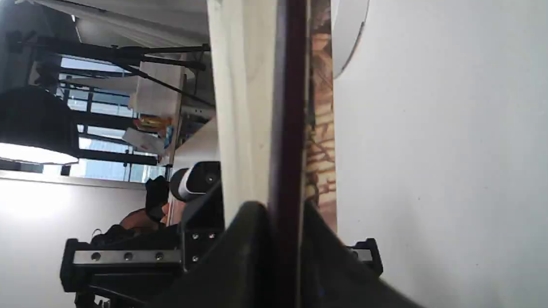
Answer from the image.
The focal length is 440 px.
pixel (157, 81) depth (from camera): 2408 millimetres
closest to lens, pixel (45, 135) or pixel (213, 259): pixel (213, 259)
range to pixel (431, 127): 322 millimetres
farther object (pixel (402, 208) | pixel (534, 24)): pixel (402, 208)
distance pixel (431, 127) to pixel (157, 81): 2248 millimetres
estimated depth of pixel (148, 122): 2811 millimetres
